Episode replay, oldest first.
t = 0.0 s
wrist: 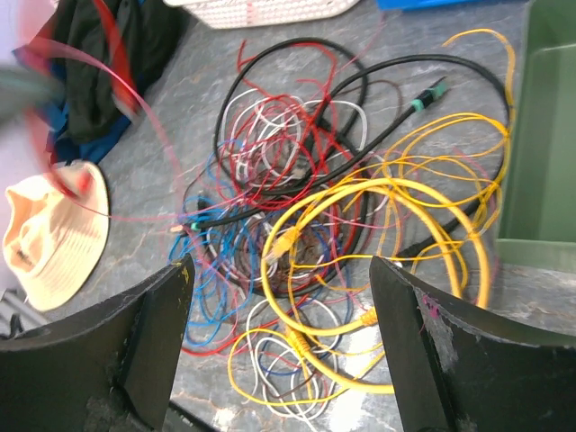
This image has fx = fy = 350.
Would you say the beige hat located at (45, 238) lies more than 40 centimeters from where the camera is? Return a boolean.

True

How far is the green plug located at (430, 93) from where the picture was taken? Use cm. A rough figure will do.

33

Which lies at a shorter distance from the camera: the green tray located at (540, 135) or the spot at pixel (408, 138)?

green tray located at (540, 135)

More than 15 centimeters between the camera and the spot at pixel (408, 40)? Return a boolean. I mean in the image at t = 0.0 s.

True

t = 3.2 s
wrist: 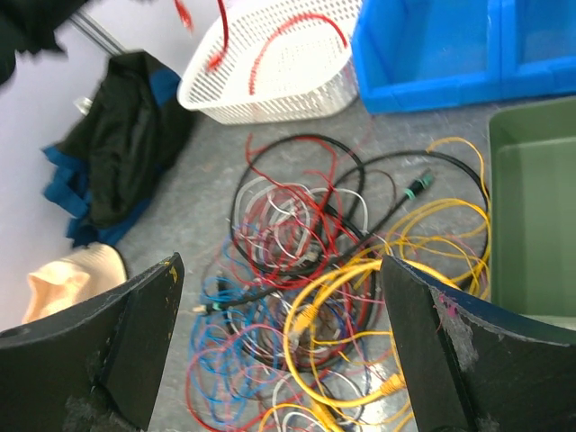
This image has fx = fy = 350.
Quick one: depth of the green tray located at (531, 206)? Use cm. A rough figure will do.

33

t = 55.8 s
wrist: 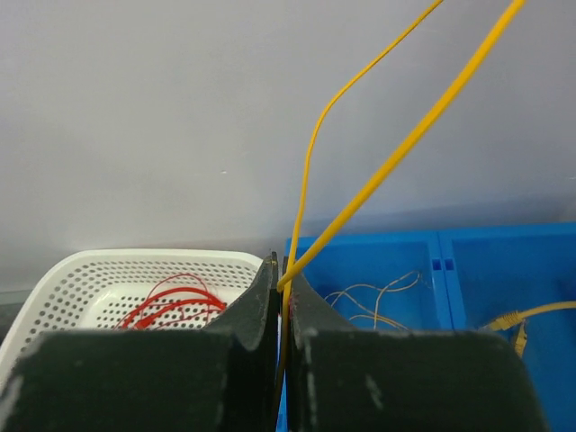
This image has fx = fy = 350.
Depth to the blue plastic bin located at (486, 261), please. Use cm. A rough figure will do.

36

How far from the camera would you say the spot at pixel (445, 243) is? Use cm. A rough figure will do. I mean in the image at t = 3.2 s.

36

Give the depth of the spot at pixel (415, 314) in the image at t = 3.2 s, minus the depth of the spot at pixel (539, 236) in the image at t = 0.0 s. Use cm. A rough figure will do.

-15

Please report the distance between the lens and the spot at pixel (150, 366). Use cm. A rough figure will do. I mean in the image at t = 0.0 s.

10

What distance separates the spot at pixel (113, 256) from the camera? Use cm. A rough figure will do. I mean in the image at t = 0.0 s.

53

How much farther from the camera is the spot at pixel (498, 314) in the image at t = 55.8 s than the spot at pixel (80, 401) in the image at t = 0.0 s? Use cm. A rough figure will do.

32

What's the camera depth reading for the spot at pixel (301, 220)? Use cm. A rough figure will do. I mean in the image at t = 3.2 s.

46

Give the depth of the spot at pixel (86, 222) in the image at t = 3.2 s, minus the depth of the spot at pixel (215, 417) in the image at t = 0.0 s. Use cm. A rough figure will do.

32

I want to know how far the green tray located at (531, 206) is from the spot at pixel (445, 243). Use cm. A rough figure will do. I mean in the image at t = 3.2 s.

9

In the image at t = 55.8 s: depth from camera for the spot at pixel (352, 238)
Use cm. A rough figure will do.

36

